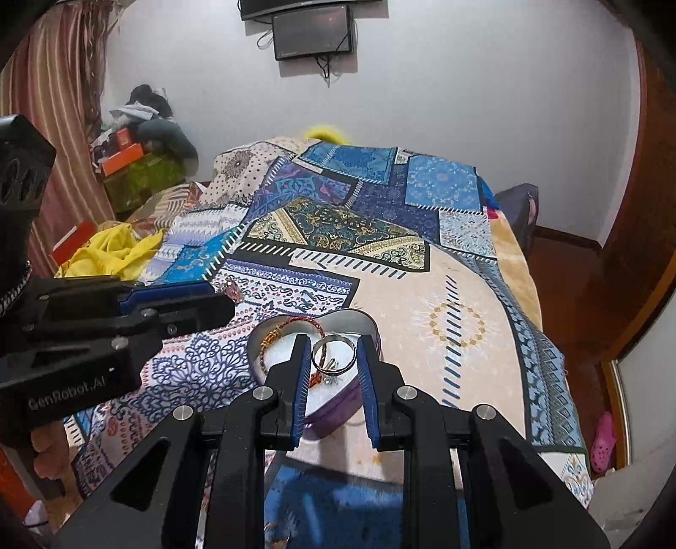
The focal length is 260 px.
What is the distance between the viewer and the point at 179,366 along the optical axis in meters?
0.207

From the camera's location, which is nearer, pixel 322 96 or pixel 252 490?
pixel 252 490

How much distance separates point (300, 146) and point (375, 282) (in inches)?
23.60

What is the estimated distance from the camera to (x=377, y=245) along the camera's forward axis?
1.030ft

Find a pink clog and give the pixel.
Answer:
(604, 439)

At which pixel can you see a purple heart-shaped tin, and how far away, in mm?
(342, 401), 149 mm

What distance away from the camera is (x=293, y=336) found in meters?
0.209

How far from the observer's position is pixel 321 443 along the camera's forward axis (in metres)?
0.148

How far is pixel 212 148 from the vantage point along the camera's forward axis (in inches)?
56.66

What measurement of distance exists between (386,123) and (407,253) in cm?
118.8

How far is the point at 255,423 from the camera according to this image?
0.212 ft

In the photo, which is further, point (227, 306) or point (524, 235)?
point (524, 235)

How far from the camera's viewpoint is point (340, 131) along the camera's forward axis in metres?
1.260

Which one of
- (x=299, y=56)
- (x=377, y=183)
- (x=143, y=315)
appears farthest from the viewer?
(x=299, y=56)

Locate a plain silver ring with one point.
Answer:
(334, 359)

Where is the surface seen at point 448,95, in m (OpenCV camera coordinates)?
(0.605, -0.930, 0.970)

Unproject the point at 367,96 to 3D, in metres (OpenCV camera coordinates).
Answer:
(0.197, -0.936, 1.091)

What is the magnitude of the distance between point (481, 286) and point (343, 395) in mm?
214

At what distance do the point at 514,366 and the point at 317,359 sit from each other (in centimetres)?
16.4

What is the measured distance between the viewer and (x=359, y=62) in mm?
963
